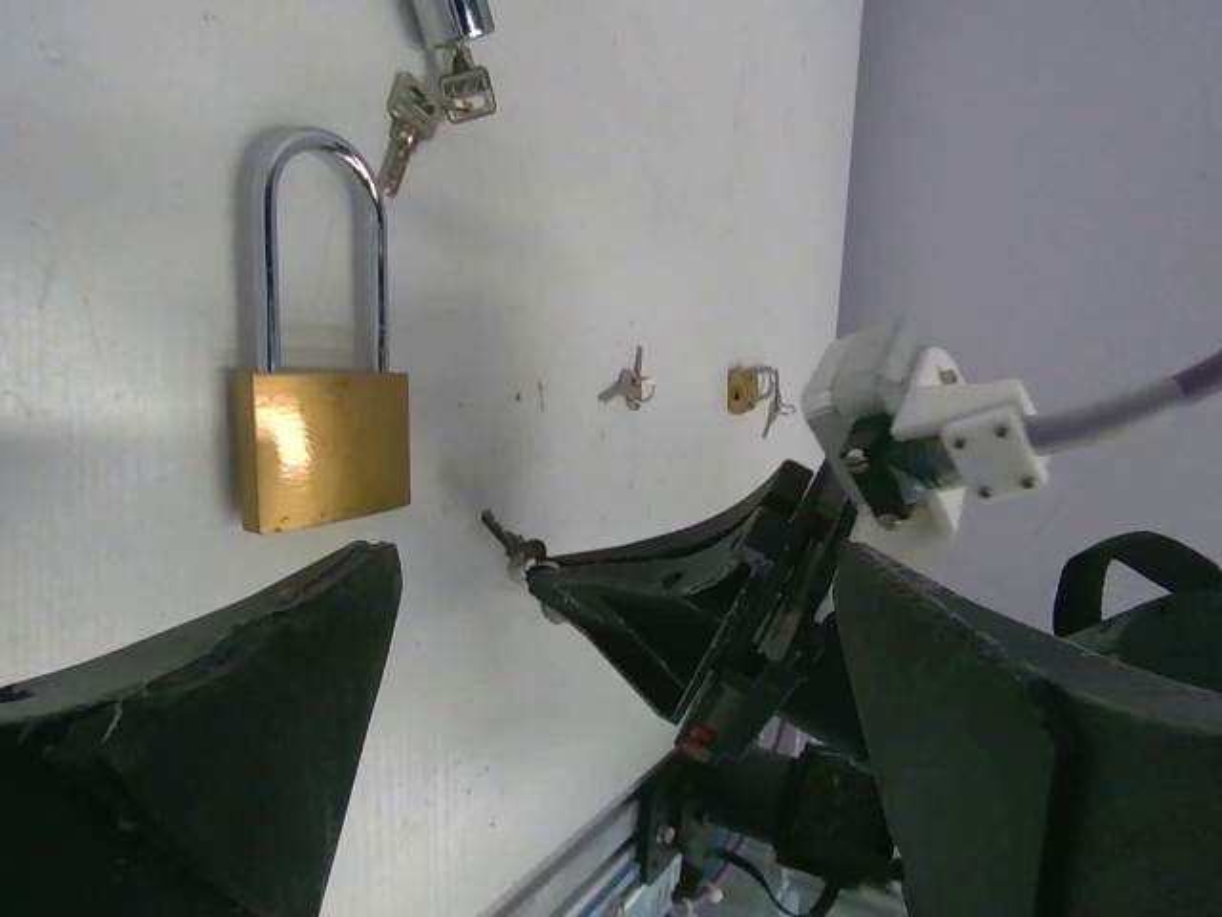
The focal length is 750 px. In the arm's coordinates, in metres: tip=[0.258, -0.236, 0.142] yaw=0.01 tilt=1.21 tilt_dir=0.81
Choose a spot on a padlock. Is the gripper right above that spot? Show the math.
Padlock: pixel (325, 438)
Where the gripper would land: (254, 505)
Offset right in the picture ≈ 0.022 m
Offset up in the picture ≈ 0.017 m
Picture right, in the arm's axes = (cos(yaw), sin(yaw)) = (cos(0.01), sin(0.01)) = (1.000, 0.010)
Picture up, in the arm's axes = (-sin(yaw), cos(yaw)) = (-0.010, 1.000)
Move = offset right · picture right + offset up · picture up = 0.022 · (1.000, 0.010) + 0.017 · (-0.010, 1.000) = (0.022, 0.017) m
Target = tip + move = (0.258, -0.236) + (0.022, 0.017) = (0.280, -0.219) m
Distance to move = √(0.022² + 0.017²) = 0.028 m
Lined up (within 0.02 m)? 0.028 ≥ 0.02, so no
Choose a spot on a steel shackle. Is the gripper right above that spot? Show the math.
Steel shackle: pixel (302, 138)
Where the gripper would land: (254, 505)
Offset right in the picture ≈ 0.025 m
Offset up in the picture ≈ 0.103 m
Picture right, in the arm's axes = (cos(yaw), sin(yaw)) = (cos(0.01), sin(0.01)) = (1.000, 0.010)
Picture up, in the arm's axes = (-sin(yaw), cos(yaw)) = (-0.010, 1.000)
Move = offset right · picture right + offset up · picture up = 0.025 · (1.000, 0.010) + 0.103 · (-0.010, 1.000) = (0.024, 0.103) m
Target = tip + move = (0.258, -0.236) + (0.024, 0.103) = (0.282, -0.133) m
Distance to move = √(0.024² + 0.103²) = 0.106 m
Lined up (within 0.02 m)? 0.106 ≥ 0.02, so no
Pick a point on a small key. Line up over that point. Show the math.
Small key: pixel (464, 86)
Where the gripper would land: (254, 505)
Offset right in the picture ≈ 0.084 m
Offset up in the picture ≈ 0.133 m
Picture right, in the arm's axes = (cos(yaw), sin(yaw)) = (cos(0.01), sin(0.01)) = (1.000, 0.010)
Picture up, in the arm's axes = (-sin(yaw), cos(yaw)) = (-0.010, 1.000)
Move = offset right · picture right + offset up · picture up = 0.084 · (1.000, 0.010) + 0.133 · (-0.010, 1.000) = (0.083, 0.134) m
Target = tip + move = (0.258, -0.236) + (0.083, 0.134) = (0.341, -0.102) m
Distance to move = √(0.083² + 0.134²) = 0.158 m
Lined up already (within 0.02 m)? 0.158 ≥ 0.02, so no
